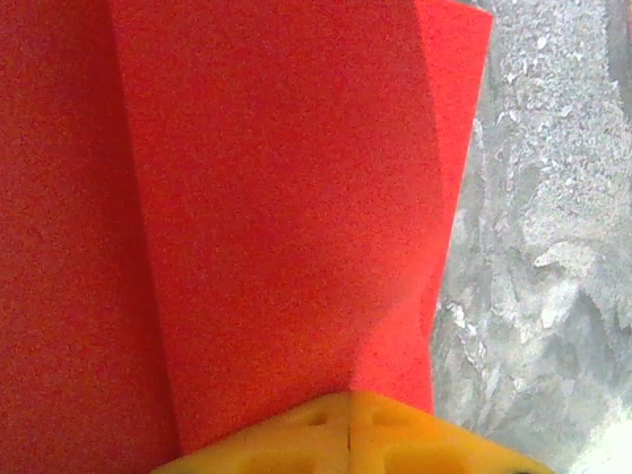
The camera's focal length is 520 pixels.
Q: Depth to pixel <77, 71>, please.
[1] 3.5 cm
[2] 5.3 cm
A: 2
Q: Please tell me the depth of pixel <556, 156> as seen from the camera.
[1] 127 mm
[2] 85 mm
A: 1
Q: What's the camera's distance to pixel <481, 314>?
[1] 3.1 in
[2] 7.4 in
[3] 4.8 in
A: 3
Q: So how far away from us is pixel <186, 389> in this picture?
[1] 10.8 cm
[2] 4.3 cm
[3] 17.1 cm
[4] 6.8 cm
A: 4
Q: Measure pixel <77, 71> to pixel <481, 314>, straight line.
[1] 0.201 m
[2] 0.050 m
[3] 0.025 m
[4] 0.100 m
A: 4
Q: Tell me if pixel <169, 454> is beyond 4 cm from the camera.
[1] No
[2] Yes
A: 2
